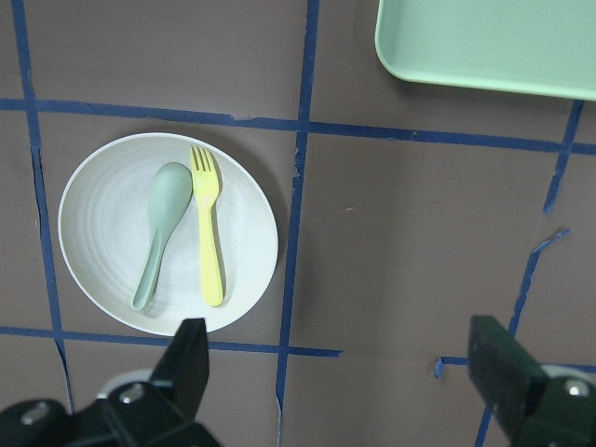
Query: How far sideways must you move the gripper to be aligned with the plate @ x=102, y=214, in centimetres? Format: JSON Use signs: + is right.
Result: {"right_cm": -20.5}
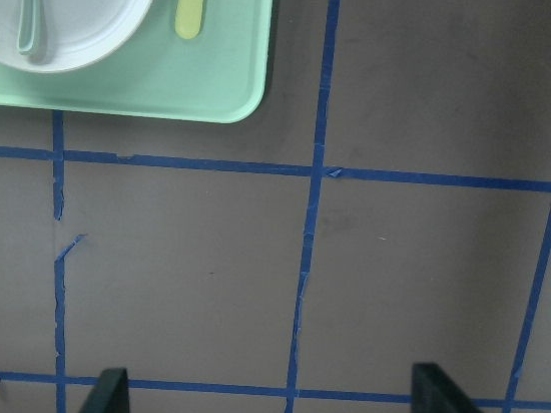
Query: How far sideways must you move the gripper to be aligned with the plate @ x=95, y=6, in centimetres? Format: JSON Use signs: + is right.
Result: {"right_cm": -13.3}
